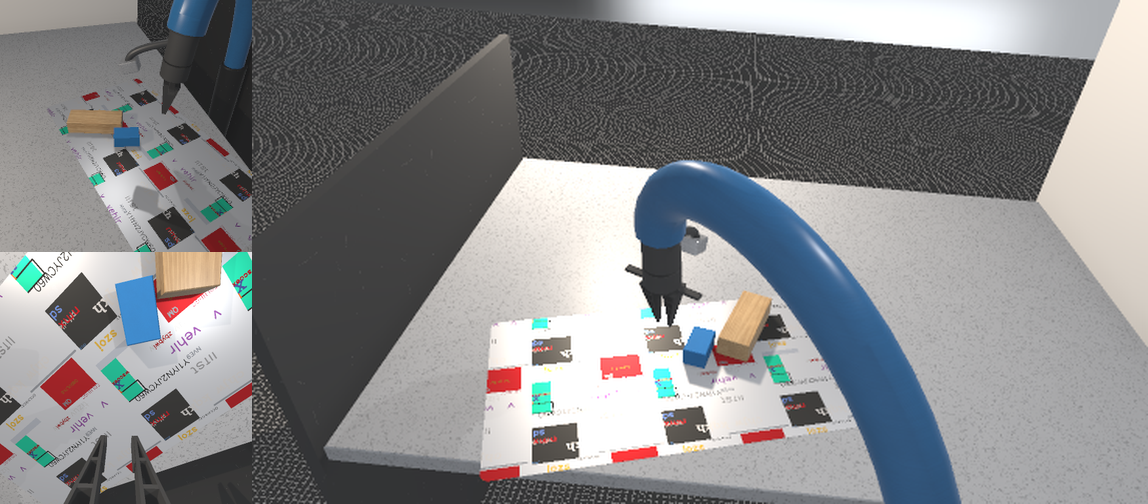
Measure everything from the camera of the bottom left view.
Prompt: What depth would a depth sensor at the camera report for the spot at pixel <33, 497> in metres?
Response: 0.290 metres.

Prompt: What depth would a depth sensor at the camera report for the block at <138, 310> in metres?
Response: 0.167 metres.

Prompt: What depth would a depth sensor at the camera report for the spot at pixel <217, 391> in metres?
Response: 0.232 metres.

Prompt: What depth would a depth sensor at the camera report for the spot at pixel <224, 437> in metres?
Response: 0.257 metres.

Prompt: What depth would a depth sensor at the camera report for the spot at pixel <88, 363> in metres?
Response: 0.215 metres.

Prompt: What depth would a depth sensor at the camera report for the spot at pixel <119, 405> in metres?
Response: 0.235 metres.

Prompt: is the camera less than 0.13 metres away from the spot at pixel <21, 280>
Yes or no?
Response: No.

Prompt: How far away from the viewer does the spot at pixel <30, 323> sit in metres?
Response: 0.198 metres.

